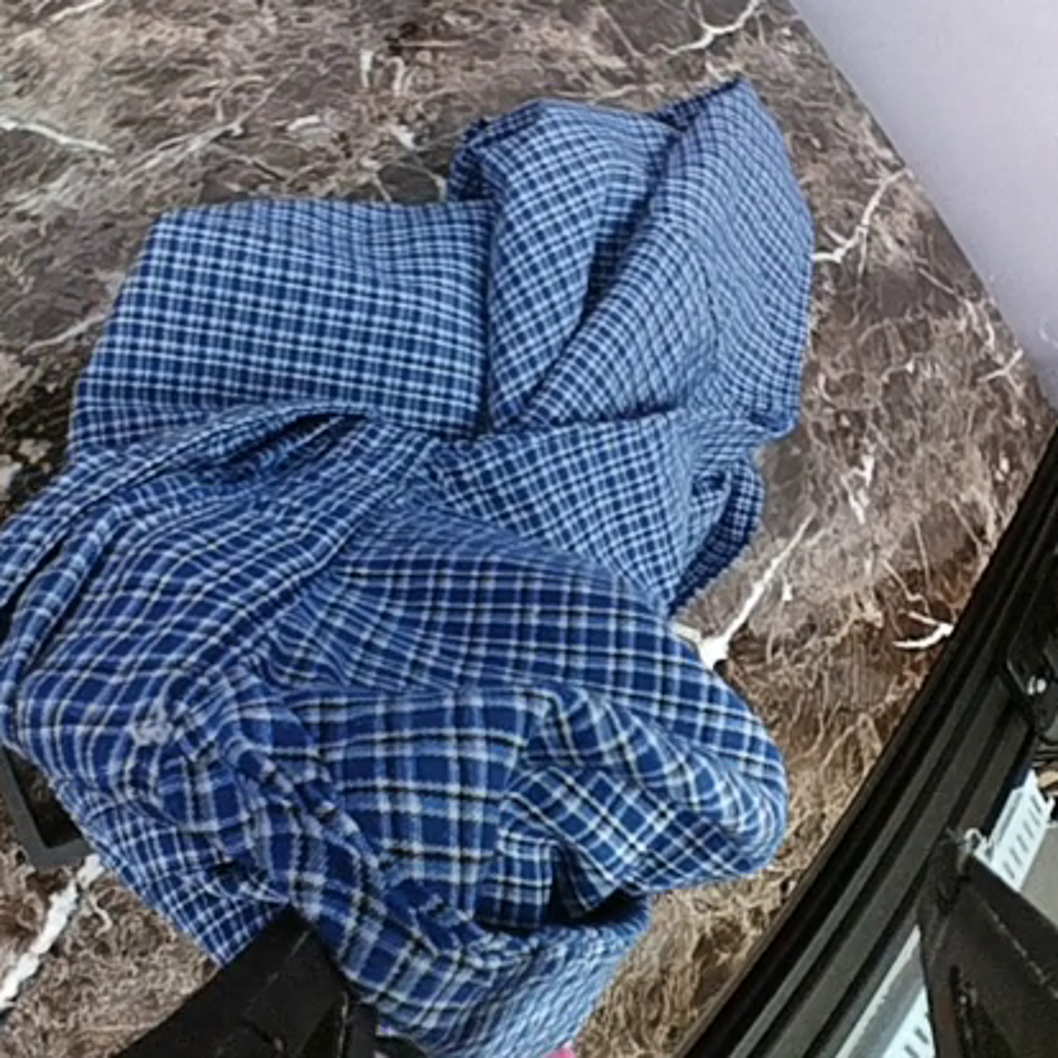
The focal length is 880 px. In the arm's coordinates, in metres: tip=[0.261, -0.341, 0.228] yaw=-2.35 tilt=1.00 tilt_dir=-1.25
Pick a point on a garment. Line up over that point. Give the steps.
Garment: pixel (361, 394)
Where the gripper would land: (260, 843)
Error right in the picture: about 0.005 m
Error up in the picture: about 0.137 m
Picture right, in the arm's axes = (cos(yaw), sin(yaw)) = (cos(-2.35), sin(-2.35)) = (-0.703, -0.711)
Picture up, in the arm's axes = (-sin(yaw), cos(yaw)) = (0.711, -0.703)
Move = error right * picture right + error up * picture up = 0.005 * (-0.703, -0.711) + 0.137 * (0.711, -0.703) = (0.094, -0.100) m
New position = tip + move = (0.261, -0.341) + (0.094, -0.100) = (0.355, -0.441) m
Length of the move = sqrt(0.094^2 + (-0.100)^2) = 0.137 m
Already lined up (within 0.02 m)? 0.137 >= 0.02, so no
